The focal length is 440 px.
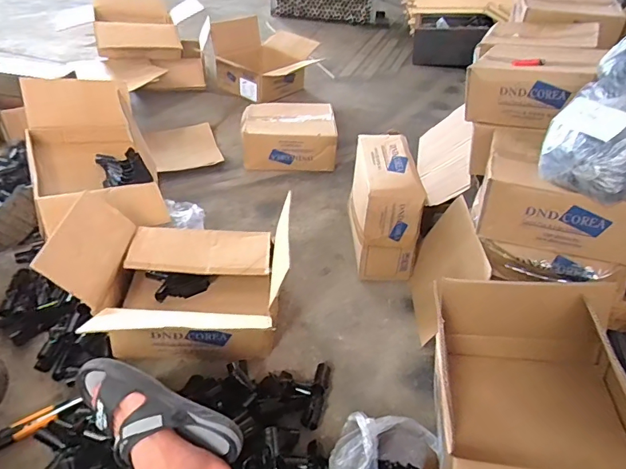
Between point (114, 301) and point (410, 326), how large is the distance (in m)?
0.658

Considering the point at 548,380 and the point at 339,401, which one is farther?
the point at 339,401

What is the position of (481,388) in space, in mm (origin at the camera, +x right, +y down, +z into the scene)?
(309, 283, 787)

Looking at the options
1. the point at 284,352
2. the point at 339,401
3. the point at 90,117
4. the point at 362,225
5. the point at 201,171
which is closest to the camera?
the point at 339,401

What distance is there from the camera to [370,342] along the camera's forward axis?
1020 mm

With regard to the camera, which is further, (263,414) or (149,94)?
(149,94)

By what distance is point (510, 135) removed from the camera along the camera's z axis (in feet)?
3.319

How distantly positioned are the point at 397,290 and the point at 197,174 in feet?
2.646

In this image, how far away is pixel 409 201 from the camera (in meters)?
1.046

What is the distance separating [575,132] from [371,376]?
63.9cm

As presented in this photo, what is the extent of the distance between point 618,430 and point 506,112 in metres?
0.745

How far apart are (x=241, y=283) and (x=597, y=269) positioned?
2.493 ft

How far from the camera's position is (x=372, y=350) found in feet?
3.294

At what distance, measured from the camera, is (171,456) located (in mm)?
608

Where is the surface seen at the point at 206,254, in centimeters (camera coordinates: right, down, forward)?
(-24.6, 4.6, 106.0)

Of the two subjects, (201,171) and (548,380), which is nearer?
(548,380)

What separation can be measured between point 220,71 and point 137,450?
1.882 metres

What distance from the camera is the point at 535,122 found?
1.047 m

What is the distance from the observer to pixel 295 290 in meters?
1.159

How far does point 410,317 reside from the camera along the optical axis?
1090 mm

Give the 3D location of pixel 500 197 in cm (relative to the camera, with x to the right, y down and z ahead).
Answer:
(37.1, -7.3, 84.5)

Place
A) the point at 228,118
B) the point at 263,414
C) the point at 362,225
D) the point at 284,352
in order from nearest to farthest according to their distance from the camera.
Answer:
1. the point at 263,414
2. the point at 284,352
3. the point at 362,225
4. the point at 228,118

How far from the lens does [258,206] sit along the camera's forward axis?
58.21 inches
